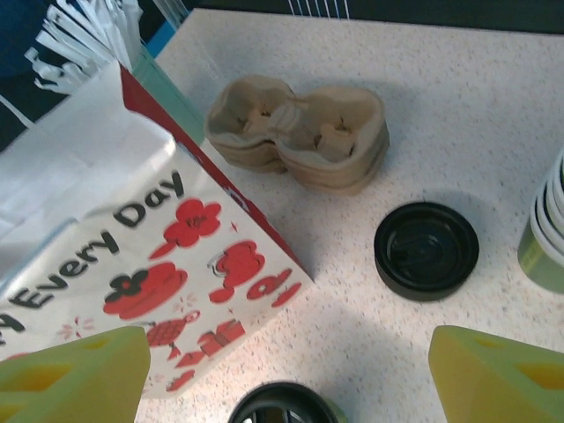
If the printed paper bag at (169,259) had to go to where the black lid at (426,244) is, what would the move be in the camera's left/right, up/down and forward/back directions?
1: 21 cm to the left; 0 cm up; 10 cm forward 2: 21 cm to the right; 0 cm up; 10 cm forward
2

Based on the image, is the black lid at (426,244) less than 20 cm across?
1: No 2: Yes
2

